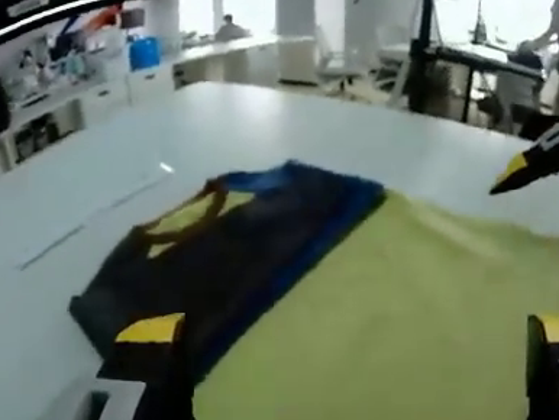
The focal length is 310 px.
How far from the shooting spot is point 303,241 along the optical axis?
0.947 ft

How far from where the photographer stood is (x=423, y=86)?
73.4 cm

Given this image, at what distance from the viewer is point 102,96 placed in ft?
6.070

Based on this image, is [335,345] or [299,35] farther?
[299,35]

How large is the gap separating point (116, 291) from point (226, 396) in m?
0.154

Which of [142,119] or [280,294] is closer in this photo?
[280,294]

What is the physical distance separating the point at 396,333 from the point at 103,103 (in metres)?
2.332

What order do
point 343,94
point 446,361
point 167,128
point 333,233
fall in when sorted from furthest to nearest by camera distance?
point 343,94
point 167,128
point 333,233
point 446,361

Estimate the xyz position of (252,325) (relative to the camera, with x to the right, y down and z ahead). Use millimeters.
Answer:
(-24, 87, 223)

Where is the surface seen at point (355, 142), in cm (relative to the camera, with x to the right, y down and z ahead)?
(12.0, -10.9, 47.5)

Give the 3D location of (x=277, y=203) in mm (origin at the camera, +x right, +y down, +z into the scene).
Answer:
(-3, -7, 345)

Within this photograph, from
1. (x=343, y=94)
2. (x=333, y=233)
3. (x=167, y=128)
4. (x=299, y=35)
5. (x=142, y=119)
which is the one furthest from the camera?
(x=299, y=35)

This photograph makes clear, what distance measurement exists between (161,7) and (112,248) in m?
6.342

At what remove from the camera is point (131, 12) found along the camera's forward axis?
3.952m

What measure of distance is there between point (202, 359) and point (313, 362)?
3.16 inches

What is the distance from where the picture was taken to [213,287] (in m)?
0.256

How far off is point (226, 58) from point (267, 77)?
1.569 ft

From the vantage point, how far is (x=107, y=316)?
239 millimetres

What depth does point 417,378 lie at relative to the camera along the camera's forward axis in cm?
16.4

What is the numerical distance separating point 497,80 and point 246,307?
218.9 cm

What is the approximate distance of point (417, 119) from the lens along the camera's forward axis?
547 millimetres

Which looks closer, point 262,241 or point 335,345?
point 335,345

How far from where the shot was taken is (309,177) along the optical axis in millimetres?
376
